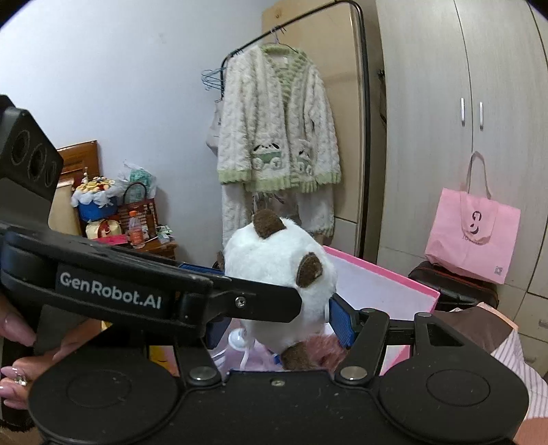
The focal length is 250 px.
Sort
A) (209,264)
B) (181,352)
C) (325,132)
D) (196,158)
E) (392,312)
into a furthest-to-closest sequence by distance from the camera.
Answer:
(209,264) > (196,158) > (325,132) > (392,312) > (181,352)

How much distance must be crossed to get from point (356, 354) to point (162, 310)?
60mm

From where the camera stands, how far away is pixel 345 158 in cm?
117.0

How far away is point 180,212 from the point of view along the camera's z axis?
148.9 cm

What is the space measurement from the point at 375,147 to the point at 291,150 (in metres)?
0.445

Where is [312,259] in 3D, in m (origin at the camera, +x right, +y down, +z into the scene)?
(0.018, 0.007, 0.126)

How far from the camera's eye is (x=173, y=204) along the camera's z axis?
144.9 centimetres

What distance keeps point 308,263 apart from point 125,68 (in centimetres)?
156.9

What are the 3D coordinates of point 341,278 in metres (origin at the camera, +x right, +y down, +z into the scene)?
(0.105, 0.054, 0.403)

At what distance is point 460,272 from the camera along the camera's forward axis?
0.701m

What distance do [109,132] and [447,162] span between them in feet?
5.193

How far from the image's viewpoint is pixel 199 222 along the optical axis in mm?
1595

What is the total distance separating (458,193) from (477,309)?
1.586 feet

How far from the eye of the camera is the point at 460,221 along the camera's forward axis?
0.696 metres

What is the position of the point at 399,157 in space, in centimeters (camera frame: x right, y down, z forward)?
(47.8, -33.8, 88.0)

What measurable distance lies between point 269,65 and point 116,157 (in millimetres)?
925

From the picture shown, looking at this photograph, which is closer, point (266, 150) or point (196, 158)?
point (266, 150)

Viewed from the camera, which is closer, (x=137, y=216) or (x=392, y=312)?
(x=392, y=312)

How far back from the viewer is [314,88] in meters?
0.990

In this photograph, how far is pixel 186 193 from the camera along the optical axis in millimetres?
1480

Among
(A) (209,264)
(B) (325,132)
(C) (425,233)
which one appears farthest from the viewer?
(A) (209,264)

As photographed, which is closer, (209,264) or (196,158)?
(196,158)

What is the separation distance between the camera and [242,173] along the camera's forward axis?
92.3 centimetres
